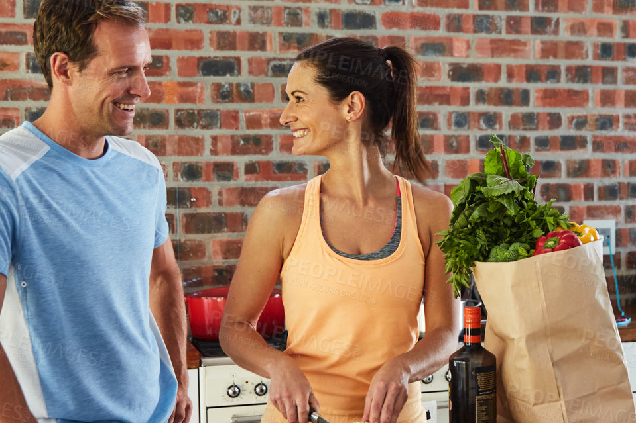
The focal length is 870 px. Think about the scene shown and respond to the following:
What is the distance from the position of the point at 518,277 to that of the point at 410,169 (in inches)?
29.0

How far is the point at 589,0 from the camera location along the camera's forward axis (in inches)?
138

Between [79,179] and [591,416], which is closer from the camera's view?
[591,416]

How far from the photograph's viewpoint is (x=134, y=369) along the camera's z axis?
1777 mm

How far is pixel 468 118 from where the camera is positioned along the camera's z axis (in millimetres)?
3399

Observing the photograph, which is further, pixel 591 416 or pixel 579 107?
pixel 579 107

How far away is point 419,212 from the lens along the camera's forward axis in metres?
1.95

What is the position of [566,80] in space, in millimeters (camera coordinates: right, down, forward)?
(1004, -530, 3497)

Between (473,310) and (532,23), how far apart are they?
2.30 meters

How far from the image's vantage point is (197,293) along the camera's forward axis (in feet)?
9.60

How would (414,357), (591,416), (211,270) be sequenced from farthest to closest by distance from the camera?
(211,270), (414,357), (591,416)

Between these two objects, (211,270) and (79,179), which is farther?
(211,270)

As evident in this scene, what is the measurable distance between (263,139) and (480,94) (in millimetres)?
887

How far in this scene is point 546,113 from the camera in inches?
137

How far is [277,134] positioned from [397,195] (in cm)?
128

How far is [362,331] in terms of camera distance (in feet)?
6.07

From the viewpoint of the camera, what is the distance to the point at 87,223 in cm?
174

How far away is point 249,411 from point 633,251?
6.02ft

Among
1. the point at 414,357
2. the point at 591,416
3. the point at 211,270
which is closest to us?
the point at 591,416

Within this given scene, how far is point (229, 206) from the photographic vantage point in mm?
3181

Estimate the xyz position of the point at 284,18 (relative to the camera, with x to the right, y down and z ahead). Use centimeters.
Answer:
(-12, -71, 321)

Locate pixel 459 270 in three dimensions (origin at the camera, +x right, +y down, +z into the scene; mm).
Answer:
(246, 103, 1508)

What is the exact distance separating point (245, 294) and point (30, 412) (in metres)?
0.55
